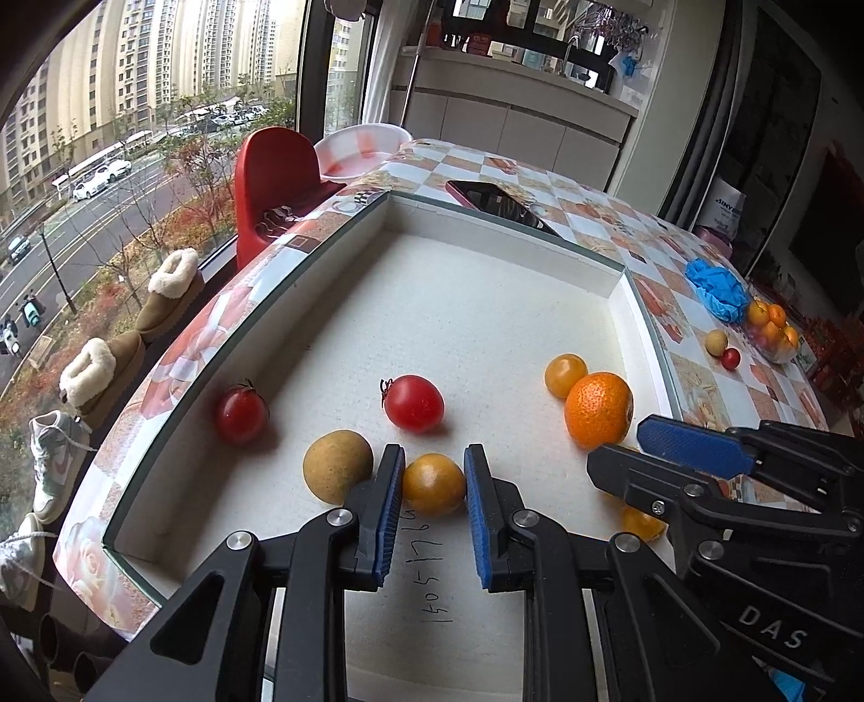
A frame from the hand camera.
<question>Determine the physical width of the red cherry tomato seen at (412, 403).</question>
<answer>~0.9 inches</answer>
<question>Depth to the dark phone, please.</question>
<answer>~13.4 inches</answer>
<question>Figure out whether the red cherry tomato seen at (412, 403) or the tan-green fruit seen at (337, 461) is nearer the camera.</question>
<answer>the tan-green fruit</answer>
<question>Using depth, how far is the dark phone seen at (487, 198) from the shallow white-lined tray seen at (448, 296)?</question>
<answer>~7.9 inches</answer>
